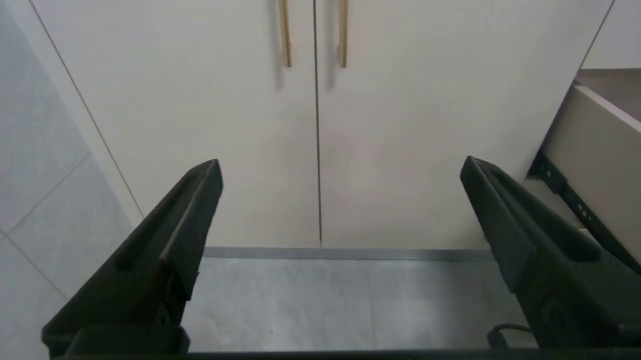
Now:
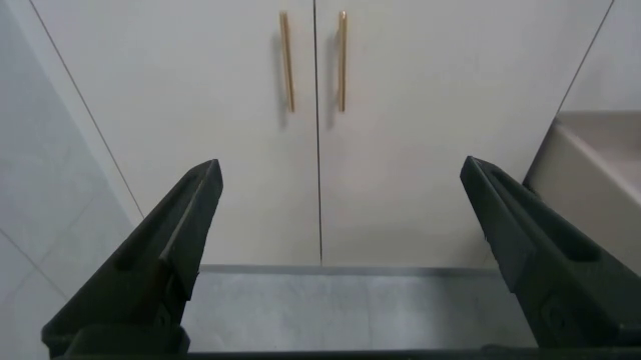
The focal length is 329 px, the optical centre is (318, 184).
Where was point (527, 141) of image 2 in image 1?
[544, 105]
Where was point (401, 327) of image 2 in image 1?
[405, 313]
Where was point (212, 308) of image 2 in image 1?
[206, 293]
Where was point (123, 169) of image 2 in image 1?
[108, 138]
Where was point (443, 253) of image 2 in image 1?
[450, 234]
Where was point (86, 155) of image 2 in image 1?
[67, 121]
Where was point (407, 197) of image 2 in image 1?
[412, 170]
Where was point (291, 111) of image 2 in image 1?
[288, 66]
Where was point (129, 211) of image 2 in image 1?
[116, 186]
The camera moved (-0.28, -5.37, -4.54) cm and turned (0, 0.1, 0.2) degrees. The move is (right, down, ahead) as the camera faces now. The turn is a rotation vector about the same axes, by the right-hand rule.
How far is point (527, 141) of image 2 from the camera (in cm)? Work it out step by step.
In image 1: (544, 105)
Lens distortion: small
Without the rotation = (544, 105) rotated by (0, -0.1, -0.2) degrees = (543, 104)
Parallax in y = 104 - 141 = -37 px
Pixels from centre = 104 - 184 = -80 px
Depth = (focal length × move down - pixels from centre × move ahead) / parallax = (329 × (-5.37) - (-80) × (-4.54)) / (-37) = (-1766.73 - 363.2) / (-37) = -2129.93 / (-37) = 57.6 cm
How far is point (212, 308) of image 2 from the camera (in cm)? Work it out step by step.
In image 1: (206, 293)
Lens distortion: small
Without the rotation = (206, 293) rotated by (0, -0.1, -0.2) degrees = (206, 293)
Parallax in y = 293 - 308 = -15 px
Pixels from centre = 293 - 184 = 109 px
Depth = (focal length × move down - pixels from centre × move ahead) / parallax = (329 × (-5.37) - 109 × (-4.54)) / (-15) = (-1766.73 - (-494.86)) / (-15) = -1271.87 / (-15) = 84.8 cm
